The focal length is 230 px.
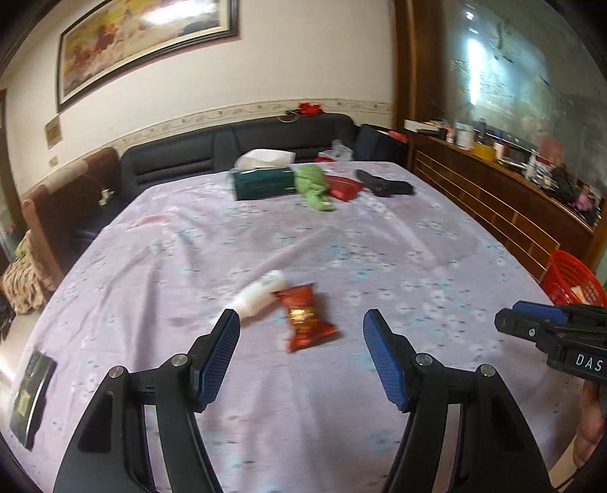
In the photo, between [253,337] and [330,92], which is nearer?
[253,337]

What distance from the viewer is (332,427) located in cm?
15.1

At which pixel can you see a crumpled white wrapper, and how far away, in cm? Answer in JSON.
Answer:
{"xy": [258, 294], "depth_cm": 24.6}

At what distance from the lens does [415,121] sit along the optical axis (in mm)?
1094

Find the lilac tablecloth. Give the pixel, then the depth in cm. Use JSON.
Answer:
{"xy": [341, 242], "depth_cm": 36.2}

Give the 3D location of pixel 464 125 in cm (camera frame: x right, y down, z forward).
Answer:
(74.3, -58.5, 76.3)

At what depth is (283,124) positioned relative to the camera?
4.542 ft

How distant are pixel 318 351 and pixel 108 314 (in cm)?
29.2

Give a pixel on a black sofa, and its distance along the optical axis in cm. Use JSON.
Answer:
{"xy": [235, 148], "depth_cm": 137.6}

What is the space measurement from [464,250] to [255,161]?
47.3 centimetres

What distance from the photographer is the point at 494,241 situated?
0.348 m

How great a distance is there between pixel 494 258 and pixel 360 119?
164.4cm

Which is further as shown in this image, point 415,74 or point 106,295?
point 415,74

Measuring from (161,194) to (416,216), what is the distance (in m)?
0.673

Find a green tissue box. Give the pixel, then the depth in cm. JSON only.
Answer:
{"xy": [263, 182], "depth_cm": 48.8}

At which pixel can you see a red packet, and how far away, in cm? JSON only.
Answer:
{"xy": [343, 186], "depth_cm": 51.0}

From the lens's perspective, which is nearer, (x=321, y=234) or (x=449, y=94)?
(x=321, y=234)

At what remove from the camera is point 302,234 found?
38.5 centimetres

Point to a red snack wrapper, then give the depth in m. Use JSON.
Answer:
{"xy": [305, 316], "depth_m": 0.217}

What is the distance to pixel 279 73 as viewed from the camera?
1324mm

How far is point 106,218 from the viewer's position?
1112 mm

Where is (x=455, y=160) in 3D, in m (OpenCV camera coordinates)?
(0.678, -0.409, 0.819)

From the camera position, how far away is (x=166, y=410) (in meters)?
0.048
